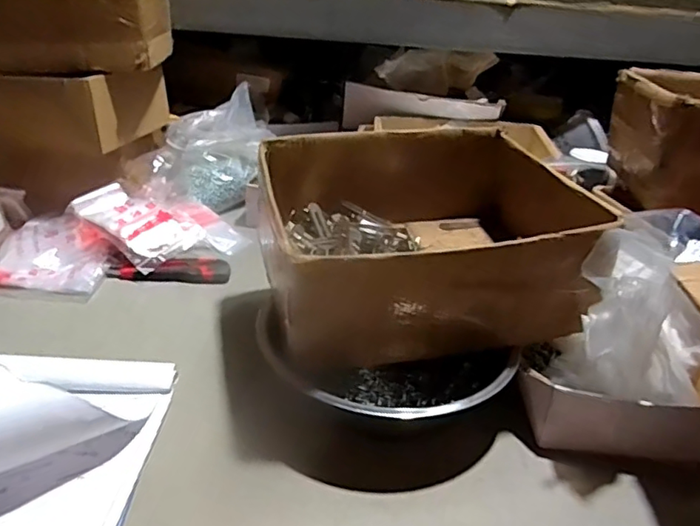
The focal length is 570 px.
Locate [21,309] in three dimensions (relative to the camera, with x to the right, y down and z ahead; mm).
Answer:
(-376, 53, 655)

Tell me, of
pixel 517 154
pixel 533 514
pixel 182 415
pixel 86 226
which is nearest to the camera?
pixel 533 514

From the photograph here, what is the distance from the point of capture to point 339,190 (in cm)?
68.6

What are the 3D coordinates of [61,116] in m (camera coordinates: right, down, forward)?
(-0.372, -0.188, 0.737)

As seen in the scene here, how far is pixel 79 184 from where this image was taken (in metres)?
0.774

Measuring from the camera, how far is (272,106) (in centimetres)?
110.2

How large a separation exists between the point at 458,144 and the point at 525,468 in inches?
14.69

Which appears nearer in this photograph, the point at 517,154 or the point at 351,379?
the point at 351,379

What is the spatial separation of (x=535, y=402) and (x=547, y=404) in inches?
0.57

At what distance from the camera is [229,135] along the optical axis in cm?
94.4

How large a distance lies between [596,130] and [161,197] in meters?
0.729

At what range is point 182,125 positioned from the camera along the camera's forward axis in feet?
3.055

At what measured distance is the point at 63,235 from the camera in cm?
74.0

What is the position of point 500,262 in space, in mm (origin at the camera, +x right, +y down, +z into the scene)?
(123, 0, 467)

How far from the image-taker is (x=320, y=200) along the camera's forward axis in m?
0.683

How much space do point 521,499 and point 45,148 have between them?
704 mm

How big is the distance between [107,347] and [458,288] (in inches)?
14.64

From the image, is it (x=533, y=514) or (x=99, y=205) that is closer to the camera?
(x=533, y=514)

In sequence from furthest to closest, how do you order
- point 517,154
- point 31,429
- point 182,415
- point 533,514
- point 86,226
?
point 86,226 → point 517,154 → point 182,415 → point 533,514 → point 31,429

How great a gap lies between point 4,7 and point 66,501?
0.577 meters

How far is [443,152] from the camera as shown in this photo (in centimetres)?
69.2

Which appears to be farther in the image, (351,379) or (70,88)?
(70,88)

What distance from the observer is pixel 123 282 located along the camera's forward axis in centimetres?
71.4
